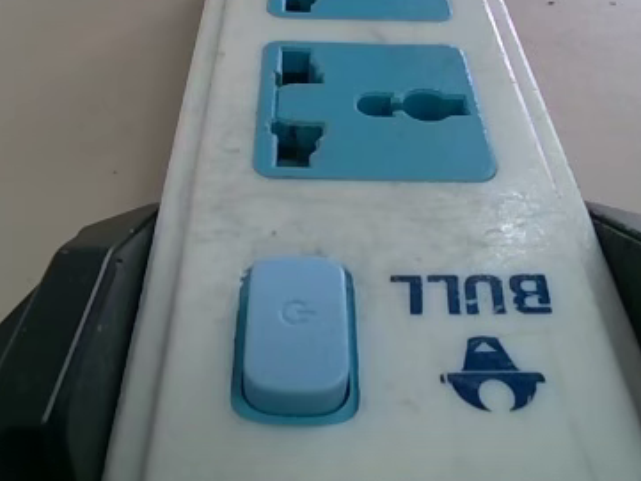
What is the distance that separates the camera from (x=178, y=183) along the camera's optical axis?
0.309 ft

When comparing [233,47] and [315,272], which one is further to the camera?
[233,47]

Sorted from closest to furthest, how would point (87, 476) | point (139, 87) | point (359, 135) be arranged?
1. point (87, 476)
2. point (359, 135)
3. point (139, 87)

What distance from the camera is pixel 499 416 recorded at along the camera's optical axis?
2.85 inches

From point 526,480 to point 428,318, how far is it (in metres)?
0.019

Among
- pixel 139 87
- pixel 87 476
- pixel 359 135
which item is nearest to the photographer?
pixel 87 476

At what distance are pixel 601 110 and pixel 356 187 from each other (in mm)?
92

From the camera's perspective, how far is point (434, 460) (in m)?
0.070

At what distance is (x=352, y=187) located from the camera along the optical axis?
9.2 cm

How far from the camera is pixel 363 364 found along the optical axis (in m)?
0.075

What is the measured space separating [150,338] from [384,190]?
0.035 meters

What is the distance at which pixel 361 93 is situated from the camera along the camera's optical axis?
0.346ft

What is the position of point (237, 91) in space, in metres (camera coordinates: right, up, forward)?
(-0.013, 0.023, 0.106)

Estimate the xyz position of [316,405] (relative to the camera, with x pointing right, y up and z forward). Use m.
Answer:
(0.000, -0.016, 0.071)

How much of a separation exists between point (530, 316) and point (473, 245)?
1.1cm

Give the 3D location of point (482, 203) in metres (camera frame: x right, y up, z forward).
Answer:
(0.021, 0.005, 0.091)

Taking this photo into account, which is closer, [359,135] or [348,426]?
[348,426]

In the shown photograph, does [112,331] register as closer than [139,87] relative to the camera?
Yes

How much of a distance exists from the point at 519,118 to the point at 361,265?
40mm

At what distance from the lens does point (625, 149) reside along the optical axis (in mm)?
151

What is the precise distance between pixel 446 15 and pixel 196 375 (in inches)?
3.20

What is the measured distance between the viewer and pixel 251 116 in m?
0.102

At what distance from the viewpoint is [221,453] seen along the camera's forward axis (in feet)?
0.225
